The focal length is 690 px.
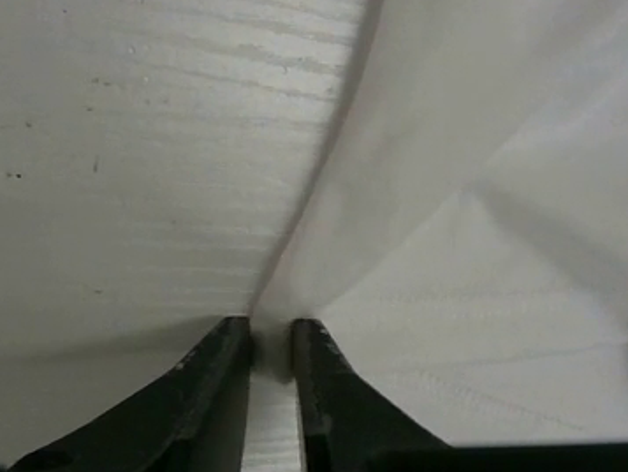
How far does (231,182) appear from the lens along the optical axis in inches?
5.89

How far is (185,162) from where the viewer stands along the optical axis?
14.6 cm

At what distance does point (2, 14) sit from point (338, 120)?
0.07m

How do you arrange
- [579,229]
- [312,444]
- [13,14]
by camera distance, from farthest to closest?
1. [579,229]
2. [13,14]
3. [312,444]

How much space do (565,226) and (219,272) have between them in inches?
3.55

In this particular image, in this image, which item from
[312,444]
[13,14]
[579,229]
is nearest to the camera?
[312,444]

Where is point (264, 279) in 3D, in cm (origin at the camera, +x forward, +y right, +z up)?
(15.4, -1.1, -1.0)

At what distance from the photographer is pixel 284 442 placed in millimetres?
159

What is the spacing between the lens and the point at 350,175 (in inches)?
6.22

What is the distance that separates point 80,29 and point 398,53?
70mm

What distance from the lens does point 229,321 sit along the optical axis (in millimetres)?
142

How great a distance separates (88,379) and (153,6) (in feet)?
0.26

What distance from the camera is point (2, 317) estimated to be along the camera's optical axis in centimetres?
13.7

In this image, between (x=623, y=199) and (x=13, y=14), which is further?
(x=623, y=199)

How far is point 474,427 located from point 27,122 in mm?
128

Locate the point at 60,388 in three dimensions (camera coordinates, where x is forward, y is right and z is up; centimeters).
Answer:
(14.2, -5.4, -3.2)

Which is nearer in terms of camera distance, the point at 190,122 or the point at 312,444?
the point at 312,444

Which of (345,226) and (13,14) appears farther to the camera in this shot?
(345,226)

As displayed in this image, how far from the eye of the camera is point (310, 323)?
14.2cm

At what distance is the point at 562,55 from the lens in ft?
0.57

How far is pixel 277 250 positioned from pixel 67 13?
0.215 ft

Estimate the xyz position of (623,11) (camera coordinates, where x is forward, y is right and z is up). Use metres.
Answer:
(0.177, 0.078, 0.057)

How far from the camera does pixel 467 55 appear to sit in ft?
0.54
